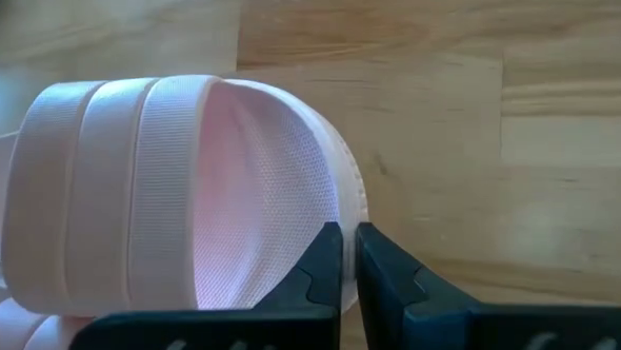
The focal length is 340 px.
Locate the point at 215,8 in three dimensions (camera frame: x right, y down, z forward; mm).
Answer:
(-52, -90, 187)

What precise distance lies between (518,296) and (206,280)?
0.382 feet

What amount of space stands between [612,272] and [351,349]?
9.7 cm

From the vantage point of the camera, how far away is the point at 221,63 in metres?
0.182

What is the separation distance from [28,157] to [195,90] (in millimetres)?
64

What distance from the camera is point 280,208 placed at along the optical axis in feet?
0.431

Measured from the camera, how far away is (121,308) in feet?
0.381

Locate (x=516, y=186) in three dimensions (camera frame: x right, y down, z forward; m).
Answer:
(0.074, 0.004, 0.121)

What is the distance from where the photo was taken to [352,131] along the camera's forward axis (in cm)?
14.9

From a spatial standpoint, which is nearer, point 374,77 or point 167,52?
point 374,77

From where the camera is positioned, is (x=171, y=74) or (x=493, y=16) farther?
(x=171, y=74)

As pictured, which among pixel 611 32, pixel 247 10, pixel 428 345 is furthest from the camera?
pixel 247 10

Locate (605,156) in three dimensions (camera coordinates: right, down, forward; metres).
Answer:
(0.098, -0.006, 0.110)

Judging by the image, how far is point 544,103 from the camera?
0.390 ft

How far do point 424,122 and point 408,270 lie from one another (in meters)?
0.080

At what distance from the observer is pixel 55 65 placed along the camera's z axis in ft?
0.804

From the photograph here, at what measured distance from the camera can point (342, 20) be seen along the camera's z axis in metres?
0.154

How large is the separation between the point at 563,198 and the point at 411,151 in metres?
0.055

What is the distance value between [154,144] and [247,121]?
0.116 ft

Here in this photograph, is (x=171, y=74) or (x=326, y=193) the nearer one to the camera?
(x=326, y=193)

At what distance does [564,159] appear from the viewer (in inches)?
4.53

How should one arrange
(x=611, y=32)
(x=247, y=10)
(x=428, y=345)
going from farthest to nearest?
(x=247, y=10), (x=611, y=32), (x=428, y=345)

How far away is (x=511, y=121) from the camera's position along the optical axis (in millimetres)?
123
